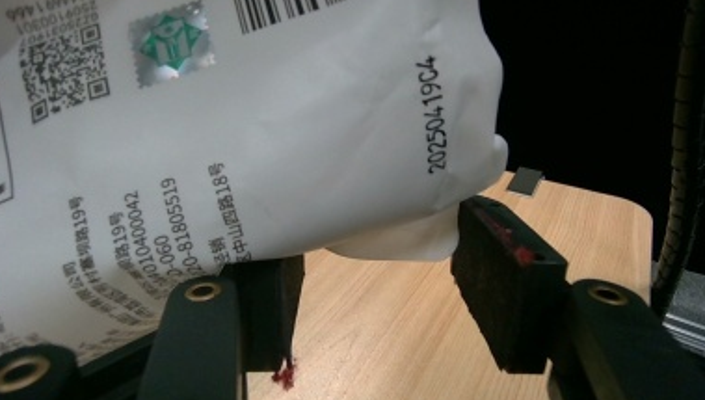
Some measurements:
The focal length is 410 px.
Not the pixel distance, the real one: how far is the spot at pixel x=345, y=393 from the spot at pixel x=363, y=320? 0.045 m
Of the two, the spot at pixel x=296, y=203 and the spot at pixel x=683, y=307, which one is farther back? the spot at pixel x=683, y=307
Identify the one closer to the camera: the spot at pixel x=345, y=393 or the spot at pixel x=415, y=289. the spot at pixel x=345, y=393
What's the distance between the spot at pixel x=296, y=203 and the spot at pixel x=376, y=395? 0.157 m
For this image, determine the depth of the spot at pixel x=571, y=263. 0.263 m
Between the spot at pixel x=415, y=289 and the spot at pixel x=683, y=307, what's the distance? 1.012 m
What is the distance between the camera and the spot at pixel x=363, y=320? 0.226 m
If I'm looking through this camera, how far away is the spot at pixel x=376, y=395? 0.189 m
